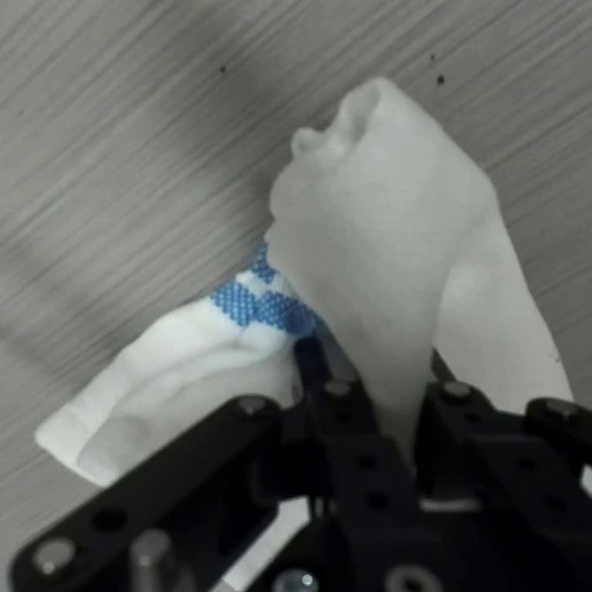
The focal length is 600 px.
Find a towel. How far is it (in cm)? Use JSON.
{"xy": [384, 265], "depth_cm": 14.1}
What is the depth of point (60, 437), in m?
0.206
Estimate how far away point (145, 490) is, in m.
0.095
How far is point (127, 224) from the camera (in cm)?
16.7
